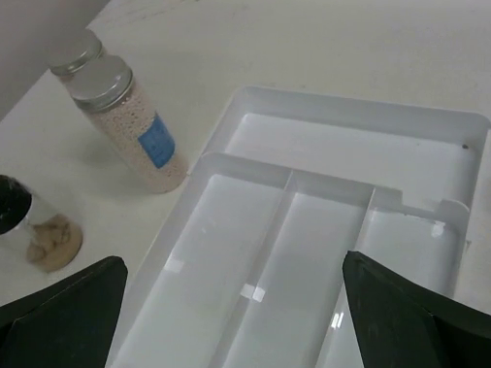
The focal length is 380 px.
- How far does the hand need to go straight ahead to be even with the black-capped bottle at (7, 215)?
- 14.6 centimeters.
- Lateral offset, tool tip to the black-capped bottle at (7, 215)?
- 21.7 centimeters to the left.
